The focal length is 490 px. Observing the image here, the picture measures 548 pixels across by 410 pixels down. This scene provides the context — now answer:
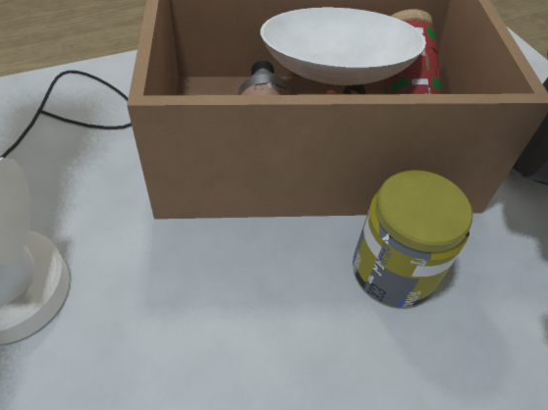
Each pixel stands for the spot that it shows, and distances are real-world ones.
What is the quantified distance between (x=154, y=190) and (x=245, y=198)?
0.096 m

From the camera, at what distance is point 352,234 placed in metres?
0.553

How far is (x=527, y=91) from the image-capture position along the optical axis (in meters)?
0.462

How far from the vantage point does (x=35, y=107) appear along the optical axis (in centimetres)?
65.0

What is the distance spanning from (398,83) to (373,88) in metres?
0.140

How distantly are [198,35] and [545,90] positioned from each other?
417mm

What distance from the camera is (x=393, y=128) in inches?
18.03

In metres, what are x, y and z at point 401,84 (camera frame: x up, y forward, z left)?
(0.139, 0.563, -0.146)

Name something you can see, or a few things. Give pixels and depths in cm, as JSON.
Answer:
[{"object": "bowl", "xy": [342, 44], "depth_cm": 59.8}, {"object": "jar", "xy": [411, 237], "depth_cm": 41.4}]

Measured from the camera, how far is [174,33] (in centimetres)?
63.9

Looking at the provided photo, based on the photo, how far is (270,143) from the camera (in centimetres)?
46.5

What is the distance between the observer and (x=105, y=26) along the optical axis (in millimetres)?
1859

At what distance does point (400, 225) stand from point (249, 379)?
194mm

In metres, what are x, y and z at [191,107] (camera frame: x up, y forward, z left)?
(0.085, 0.422, 0.071)

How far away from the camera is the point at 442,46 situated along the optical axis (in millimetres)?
644
